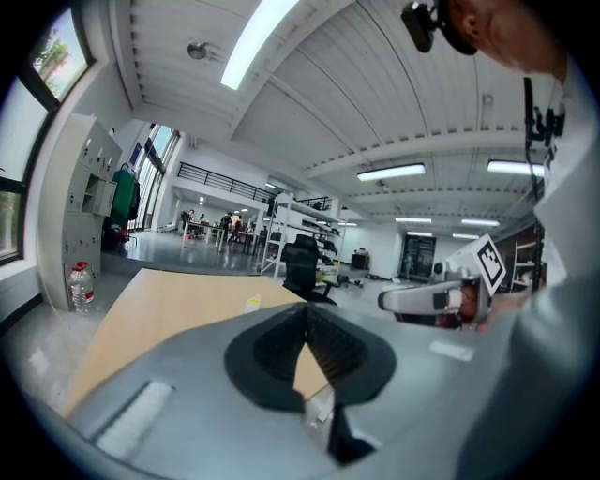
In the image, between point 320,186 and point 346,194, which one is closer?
point 320,186

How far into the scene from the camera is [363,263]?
215.15 inches

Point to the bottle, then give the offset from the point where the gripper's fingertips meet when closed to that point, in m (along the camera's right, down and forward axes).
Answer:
(252, 303), offset (-0.229, 0.257, 0.482)

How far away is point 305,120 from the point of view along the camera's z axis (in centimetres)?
164.1

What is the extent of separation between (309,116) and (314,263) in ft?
6.37

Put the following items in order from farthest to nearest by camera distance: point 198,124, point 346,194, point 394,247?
point 394,247
point 346,194
point 198,124

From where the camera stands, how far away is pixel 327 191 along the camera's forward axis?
362.4cm

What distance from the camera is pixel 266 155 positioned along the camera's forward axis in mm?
2531

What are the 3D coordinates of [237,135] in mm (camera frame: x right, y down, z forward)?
(-1137, -1809, 2098)

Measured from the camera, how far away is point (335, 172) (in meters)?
2.94

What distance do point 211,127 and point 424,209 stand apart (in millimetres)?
5633

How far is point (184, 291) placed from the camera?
59.0 cm

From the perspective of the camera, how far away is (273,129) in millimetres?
1922

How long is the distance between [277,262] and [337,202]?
8.289 feet

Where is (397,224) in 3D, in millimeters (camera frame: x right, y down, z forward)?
(3672, -433, 4776)

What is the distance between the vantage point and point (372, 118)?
133.4 cm

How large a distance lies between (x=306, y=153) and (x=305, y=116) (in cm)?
88.3

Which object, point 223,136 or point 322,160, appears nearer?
point 223,136
